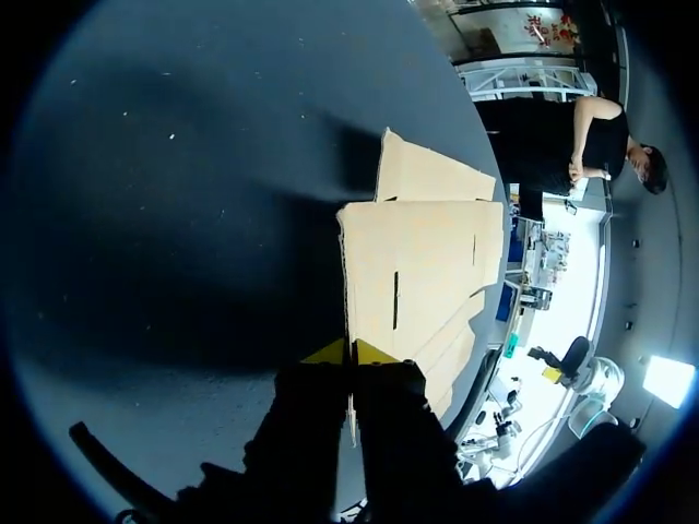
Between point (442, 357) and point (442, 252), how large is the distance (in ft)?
0.49

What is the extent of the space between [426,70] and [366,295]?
0.715ft

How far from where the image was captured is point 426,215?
17.3cm

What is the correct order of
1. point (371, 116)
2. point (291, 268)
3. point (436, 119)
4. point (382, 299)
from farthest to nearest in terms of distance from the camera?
point (436, 119), point (382, 299), point (371, 116), point (291, 268)

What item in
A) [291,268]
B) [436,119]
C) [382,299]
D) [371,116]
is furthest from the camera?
[436,119]

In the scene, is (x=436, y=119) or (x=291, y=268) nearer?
(x=291, y=268)

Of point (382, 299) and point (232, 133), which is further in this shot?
point (382, 299)

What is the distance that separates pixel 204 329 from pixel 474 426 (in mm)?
4594

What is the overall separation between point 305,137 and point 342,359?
9.7 cm

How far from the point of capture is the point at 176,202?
0.06 meters

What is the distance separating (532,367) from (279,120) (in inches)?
192.25

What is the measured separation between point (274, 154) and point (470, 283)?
28.9 centimetres

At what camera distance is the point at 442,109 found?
188 millimetres

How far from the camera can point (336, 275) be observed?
116mm

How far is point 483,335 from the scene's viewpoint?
481mm

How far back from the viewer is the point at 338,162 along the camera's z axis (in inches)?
4.20

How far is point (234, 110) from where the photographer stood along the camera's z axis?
67 millimetres

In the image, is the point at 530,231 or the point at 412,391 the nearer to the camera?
the point at 412,391

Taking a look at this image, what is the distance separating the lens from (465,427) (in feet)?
3.63

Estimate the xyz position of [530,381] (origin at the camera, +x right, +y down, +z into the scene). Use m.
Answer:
(3.321, 2.330, 2.828)

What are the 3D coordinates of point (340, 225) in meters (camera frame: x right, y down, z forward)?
(-0.005, -0.015, 0.111)

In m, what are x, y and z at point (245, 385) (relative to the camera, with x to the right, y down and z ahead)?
(-0.048, 0.059, 0.084)

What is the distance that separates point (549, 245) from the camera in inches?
130.68
